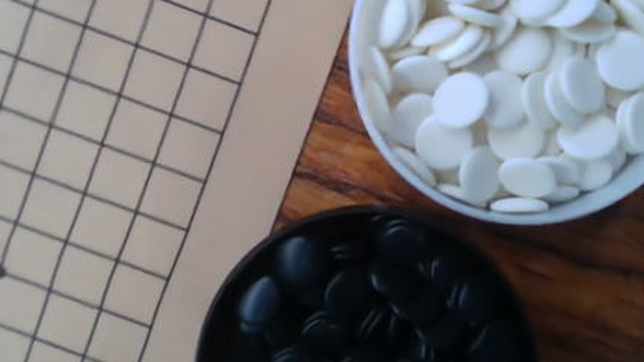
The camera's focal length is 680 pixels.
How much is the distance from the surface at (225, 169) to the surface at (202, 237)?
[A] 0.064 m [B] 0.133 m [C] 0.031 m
C
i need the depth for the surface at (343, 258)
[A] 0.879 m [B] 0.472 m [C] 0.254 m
C
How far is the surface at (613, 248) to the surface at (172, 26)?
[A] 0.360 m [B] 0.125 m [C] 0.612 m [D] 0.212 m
D
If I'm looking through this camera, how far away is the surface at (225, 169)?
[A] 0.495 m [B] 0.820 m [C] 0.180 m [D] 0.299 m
D
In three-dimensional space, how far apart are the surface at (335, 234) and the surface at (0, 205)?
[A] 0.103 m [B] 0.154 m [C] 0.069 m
B
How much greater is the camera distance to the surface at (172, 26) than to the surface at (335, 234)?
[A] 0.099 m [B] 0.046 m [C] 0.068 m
B
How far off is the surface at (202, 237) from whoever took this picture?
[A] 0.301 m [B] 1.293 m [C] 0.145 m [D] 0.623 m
A
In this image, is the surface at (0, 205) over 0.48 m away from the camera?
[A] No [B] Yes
A
